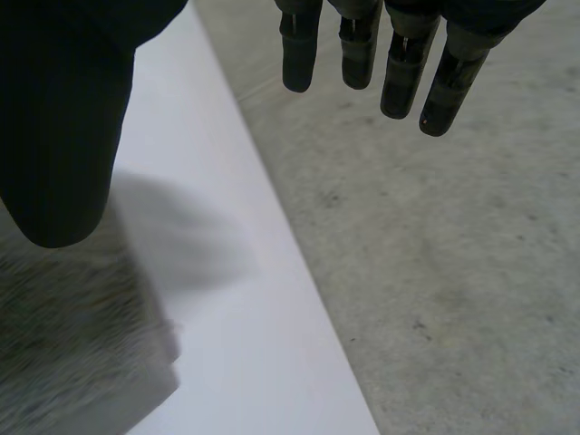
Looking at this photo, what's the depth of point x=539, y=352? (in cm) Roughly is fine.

42 cm.

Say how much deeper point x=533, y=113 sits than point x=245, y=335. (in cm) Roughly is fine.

8 cm.

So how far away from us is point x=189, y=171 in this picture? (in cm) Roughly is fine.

40 cm.

